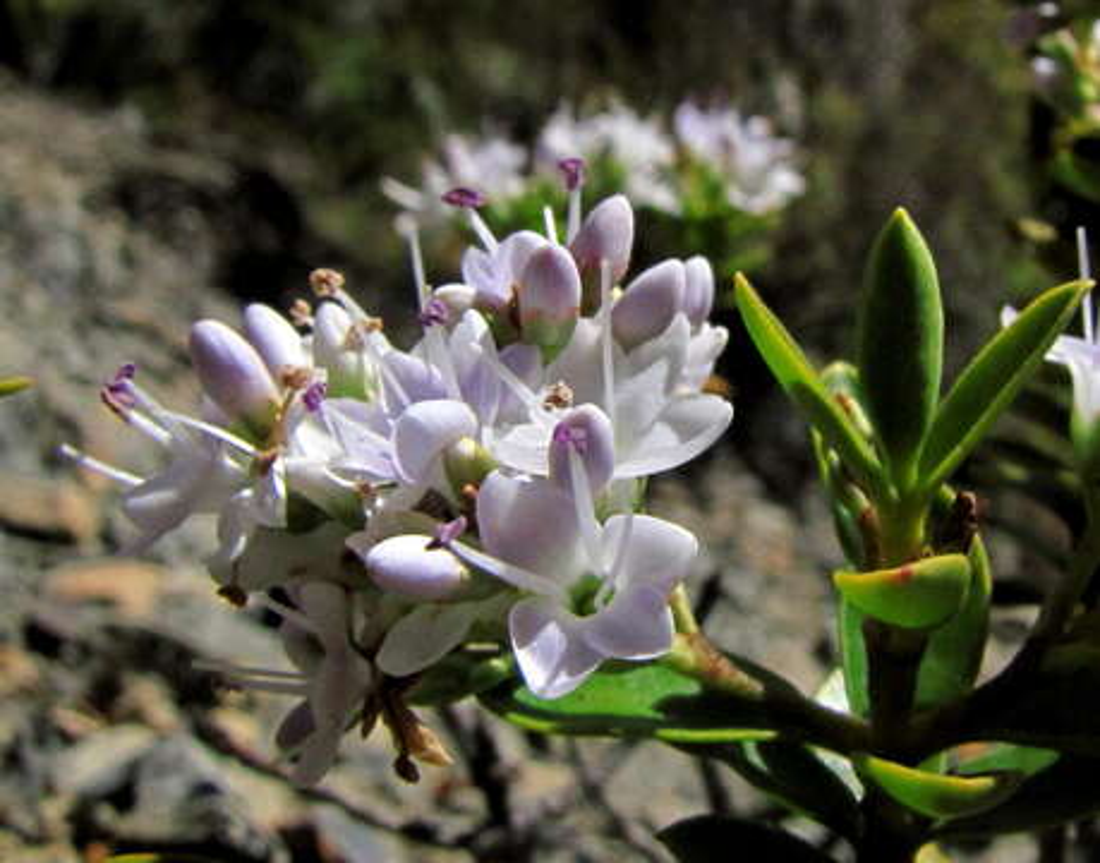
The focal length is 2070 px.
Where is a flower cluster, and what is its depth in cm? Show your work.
Position in the image: (444, 468)
Edges: (133, 550), (722, 339)
Apparent span = sqrt((722 - 133)^2 + (550 - 339)^2) = 626 px
Real span: about 3.0 cm
Depth = focal length * real span / apparent span = 2070 * 3.0 / 626 = 9.9 cm
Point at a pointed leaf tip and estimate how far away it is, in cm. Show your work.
Position in the image: (902, 341)
Edges: (899, 209), (902, 483)
Apparent span = sqrt((902 - 899)^2 + (483 - 209)^2) = 274 px
Real span: about 1.3 cm
Depth = focal length * real span / apparent span = 2070 * 1.3 / 274 = 9.8 cm
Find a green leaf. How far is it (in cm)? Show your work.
Position in the image: (636, 708)
Edges: (480, 696), (768, 720)
Apparent span = sqrt((768 - 480)^2 + (720 - 696)^2) = 289 px
Real span: about 1.4 cm
Depth = focal length * real span / apparent span = 2070 * 1.4 / 289 = 10.0 cm
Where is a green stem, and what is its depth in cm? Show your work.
Position in the image: (770, 698)
Edges: (674, 646), (866, 749)
Apparent span = sqrt((866 - 674)^2 + (749 - 646)^2) = 218 px
Real span: about 1.1 cm
Depth = focal length * real span / apparent span = 2070 * 1.1 / 218 = 10.4 cm
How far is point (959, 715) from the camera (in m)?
0.104
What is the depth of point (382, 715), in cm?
10.0
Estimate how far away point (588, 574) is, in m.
0.096
